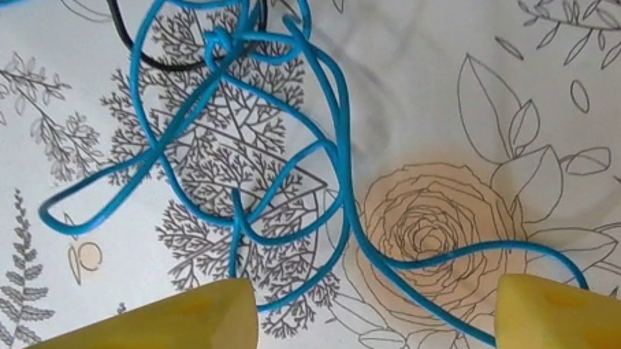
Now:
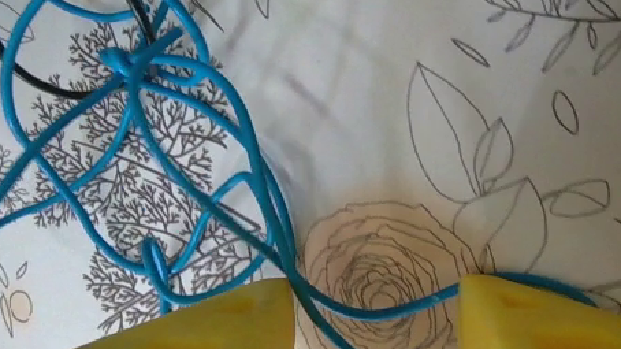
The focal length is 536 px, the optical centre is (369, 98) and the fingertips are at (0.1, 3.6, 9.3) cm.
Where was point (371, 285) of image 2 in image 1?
[422, 230]
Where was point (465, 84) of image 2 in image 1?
[504, 72]
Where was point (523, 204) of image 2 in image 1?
[545, 165]
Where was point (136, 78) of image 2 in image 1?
[233, 56]
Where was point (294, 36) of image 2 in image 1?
[363, 28]
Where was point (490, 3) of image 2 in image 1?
[526, 11]
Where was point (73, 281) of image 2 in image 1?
[145, 232]
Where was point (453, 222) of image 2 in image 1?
[490, 179]
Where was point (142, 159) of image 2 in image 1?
[220, 126]
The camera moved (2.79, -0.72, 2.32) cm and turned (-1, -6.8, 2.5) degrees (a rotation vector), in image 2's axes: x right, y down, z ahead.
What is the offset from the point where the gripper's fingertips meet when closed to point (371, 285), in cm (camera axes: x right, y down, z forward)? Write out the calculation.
Match in image 1: (422, 230)
Lens distortion: small
With the camera's turn undone = (422, 230) rotated by (1, 6.8, -2.5) degrees = (493, 219)
Disparity in x = 493 − 371 = 122 px
Pixels from centre = 493 − 369 = 124 px
Depth = (focal length × move right − pixels from centre × move ahead) ÷ disparity = (536 × 2.79 − 124 × 2.32) ÷ 122 = (1495.44 − 287.68) ÷ 122 = 1207.76 ÷ 122 = 9.9 cm
Right of the camera = (x − centre x) × depth ÷ focal length = (371 − 369) × 9.9 ÷ 536 = 0.0 cm
Down from the camera = (y − centre y) × depth ÷ focal length = (285 − 98) × 9.9 ÷ 536 = 3.5 cm
From the fingertips = (right, down, depth) − fingertips = (0.0, 3.5, 9.9) − (0.1, 3.6, 9.3) = (-0.1, -0.1, 0.6) cm
Would closing now pinch that exact spot? maybe
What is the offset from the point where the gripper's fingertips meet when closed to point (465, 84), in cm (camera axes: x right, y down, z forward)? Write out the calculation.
Match in image 1: (504, 72)
Lens distortion: small
With the camera's turn undone = (504, 72) rotated by (1, 6.8, -2.5) degrees = (573, 54)
Disparity in x = 573 − 465 = 108 px
Pixels from centre = 573 − 369 = 204 px
Depth = (focal length × move right − pixels from centre × move ahead) ÷ disparity = (536 × 2.79 − 204 × 2.32) ÷ 108 = (1495.44 − 473.28) ÷ 108 = 1022.16 ÷ 108 = 9.5 cm
Right of the camera = (x − centre x) × depth ÷ focal length = (465 − 369) × 9.5 ÷ 536 = 1.7 cm
Down from the camera = (y − centre y) × depth ÷ focal length = (84 − 98) × 9.5 ÷ 536 = -0.2 cm
From the fingertips = (right, down, depth) − fingertips = (1.7, -0.2, 9.5) − (0.1, 3.6, 9.3) = (1.6, -3.8, 0.2) cm
Would closing now pinch that exact spot? no
